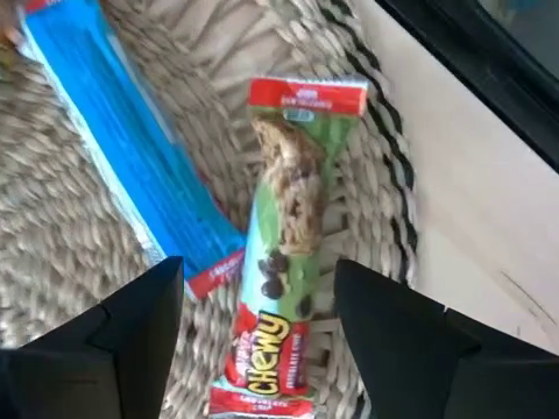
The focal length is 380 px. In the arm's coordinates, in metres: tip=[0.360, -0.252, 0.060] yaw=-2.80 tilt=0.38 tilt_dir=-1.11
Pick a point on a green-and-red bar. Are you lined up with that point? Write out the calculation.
Green-and-red bar: pixel (280, 258)
Going straight down, the gripper lands at: (265, 268)
Offset right in the image ≈ 0.005 m
Offset up in the image ≈ 0.004 m
Image right, in the arm's axes = (cos(yaw), sin(yaw)) = (cos(-2.80), sin(-2.80)) = (-0.942, -0.335)
Image up, in the arm's axes = (-sin(yaw), cos(yaw)) = (0.335, -0.942)
Move = offset right * image right + offset up * image up = 0.005 * (-0.942, -0.335) + 0.004 * (0.335, -0.942) = (-0.003, -0.005) m
Goal = tip + move = (0.360, -0.252) + (-0.003, -0.005) = (0.357, -0.257) m
Length of the move = sqrt((-0.003)^2 + (-0.005)^2) = 0.006 m
Lined up (within 0.02 m)? 0.006 < 0.02, so yes
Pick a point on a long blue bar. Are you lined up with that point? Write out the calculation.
Long blue bar: pixel (117, 133)
Going straight down, the gripper lands at: (265, 268)
Offset right in the image ≈ -0.053 m
Offset up in the image ≈ 0.048 m
Image right, in the arm's axes = (cos(yaw), sin(yaw)) = (cos(-2.80), sin(-2.80)) = (-0.942, -0.335)
Image up, in the arm's axes = (-sin(yaw), cos(yaw)) = (0.335, -0.942)
Move = offset right * image right + offset up * image up = -0.053 * (-0.942, -0.335) + 0.048 * (0.335, -0.942) = (0.066, -0.027) m
Goal = tip + move = (0.360, -0.252) + (0.066, -0.027) = (0.426, -0.279) m
Length of the move = sqrt(0.066^2 + (-0.027)^2) = 0.071 m
Lined up (within 0.02 m)? 0.071 >= 0.02, so no
